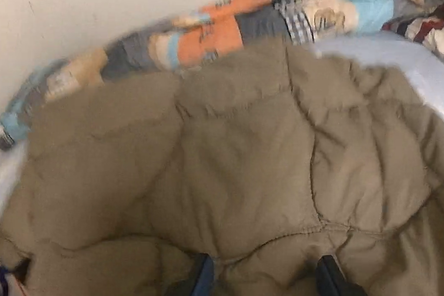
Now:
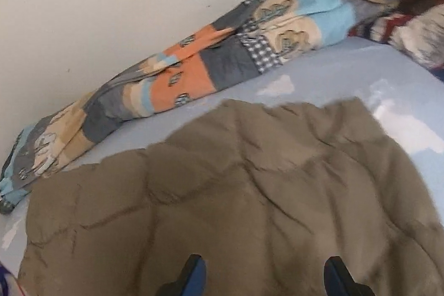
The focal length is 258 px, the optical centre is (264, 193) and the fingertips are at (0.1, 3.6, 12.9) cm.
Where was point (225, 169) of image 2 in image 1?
[271, 90]
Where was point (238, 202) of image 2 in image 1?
[284, 123]
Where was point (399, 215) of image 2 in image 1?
[441, 167]
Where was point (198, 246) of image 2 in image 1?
[234, 159]
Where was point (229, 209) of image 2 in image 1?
[273, 128]
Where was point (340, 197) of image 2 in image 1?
[384, 142]
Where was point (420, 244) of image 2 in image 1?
out of view
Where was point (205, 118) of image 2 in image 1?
[250, 49]
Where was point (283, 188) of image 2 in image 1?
[330, 121]
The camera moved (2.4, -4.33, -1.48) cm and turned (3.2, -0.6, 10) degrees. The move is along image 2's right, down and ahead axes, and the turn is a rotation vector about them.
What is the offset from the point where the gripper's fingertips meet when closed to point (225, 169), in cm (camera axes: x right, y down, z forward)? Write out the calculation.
In image 1: (271, 90)
Lens distortion: small
Without the rotation = (271, 90) rotated by (-3.2, 0.6, -10) degrees = (257, 106)
Shift in y = 106 - 169 = -63 px
Pixels from centre = 106 - 193 = -87 px
Depth = (focal length * move down - pixels from centre * move ahead) / shift = (258 * (-4.33) - (-87) * (-1.48)) / (-63) = (-1117.14 - 128.76) / (-63) = -1245.9 / (-63) = 19.8 cm
Right of the camera = (x - centre x) * depth / focal length = (225 - 264) * 19.8 / 258 = -3.0 cm
Down from the camera = (y - centre y) * depth / focal length = (169 - 193) * 19.8 / 258 = -1.8 cm
From the fingertips = (right, down, depth) - fingertips = (-3.0, -1.8, 19.8) - (0.1, 3.6, 12.9) = (-3.1, -5.4, 6.9) cm
Would closing now pinch that exact spot? no
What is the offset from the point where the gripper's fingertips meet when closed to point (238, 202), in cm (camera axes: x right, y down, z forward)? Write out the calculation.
In image 1: (284, 123)
Lens distortion: small
Without the rotation = (284, 123) rotated by (-3.2, 0.6, -10) degrees = (275, 136)
Shift in y = 136 - 202 = -66 px
Pixels from centre = 136 - 193 = -57 px
Depth = (focal length * move down - pixels from centre * move ahead) / shift = (258 * (-4.33) - (-57) * (-1.48)) / (-66) = (-1117.14 - 84.36) / (-66) = -1201.5 / (-66) = 18.2 cm
Right of the camera = (x - centre x) * depth / focal length = (238 - 264) * 18.2 / 258 = -1.8 cm
Down from the camera = (y - centre y) * depth / focal length = (202 - 193) * 18.2 / 258 = 0.6 cm
From the fingertips = (right, down, depth) - fingertips = (-1.8, 0.6, 18.2) - (0.1, 3.6, 12.9) = (-1.9, -3.0, 5.3) cm
Would closing now pinch that exact spot? no
